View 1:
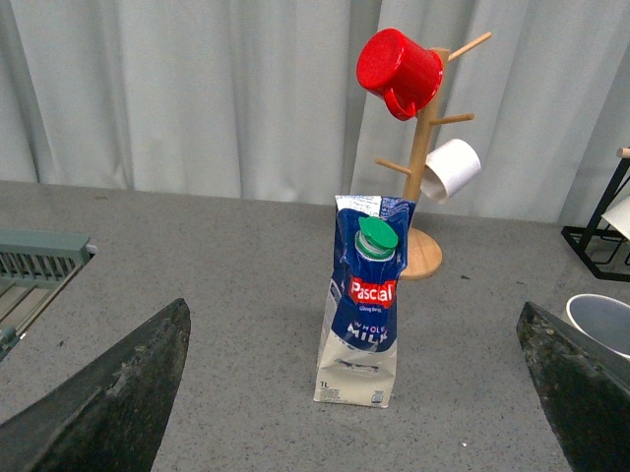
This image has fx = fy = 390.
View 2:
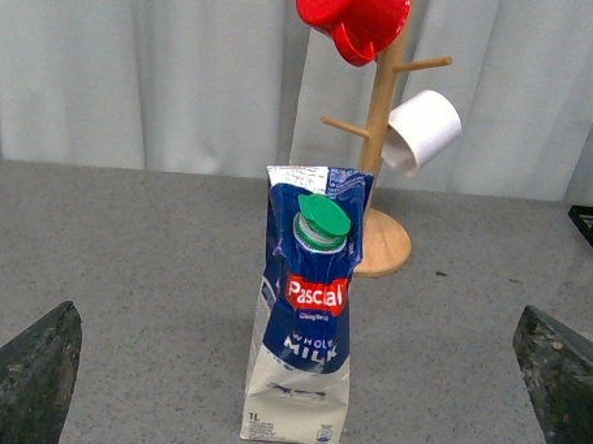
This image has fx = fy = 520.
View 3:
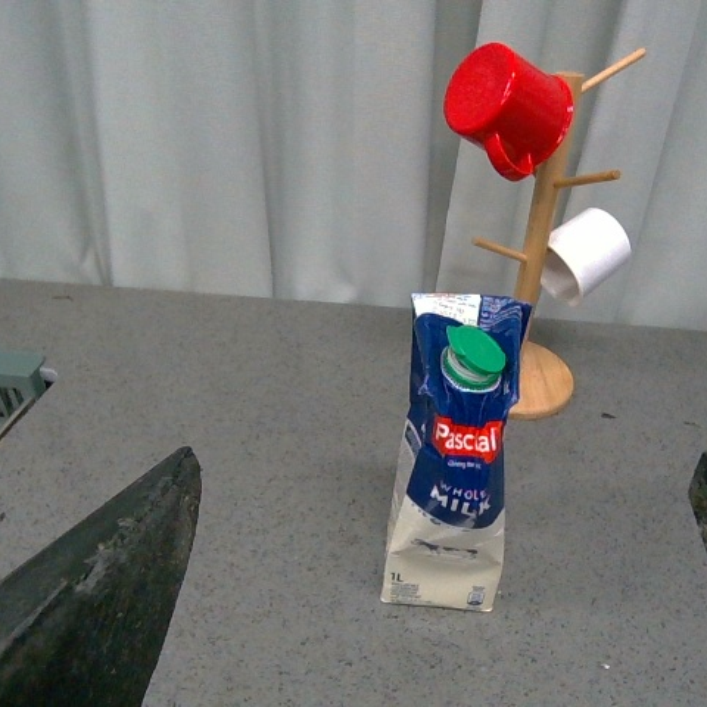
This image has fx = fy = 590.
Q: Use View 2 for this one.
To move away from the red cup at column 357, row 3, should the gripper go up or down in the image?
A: down
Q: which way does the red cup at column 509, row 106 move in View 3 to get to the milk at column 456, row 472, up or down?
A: down
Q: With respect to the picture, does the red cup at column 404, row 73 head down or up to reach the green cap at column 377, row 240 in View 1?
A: down
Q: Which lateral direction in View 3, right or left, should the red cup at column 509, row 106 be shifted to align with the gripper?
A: left
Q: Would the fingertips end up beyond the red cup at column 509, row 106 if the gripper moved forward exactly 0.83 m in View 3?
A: Yes
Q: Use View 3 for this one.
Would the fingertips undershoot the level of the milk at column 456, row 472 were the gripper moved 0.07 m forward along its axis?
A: Yes
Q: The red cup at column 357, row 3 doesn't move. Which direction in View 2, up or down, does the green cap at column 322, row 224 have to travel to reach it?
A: up
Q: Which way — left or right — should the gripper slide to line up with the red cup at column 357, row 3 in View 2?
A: right
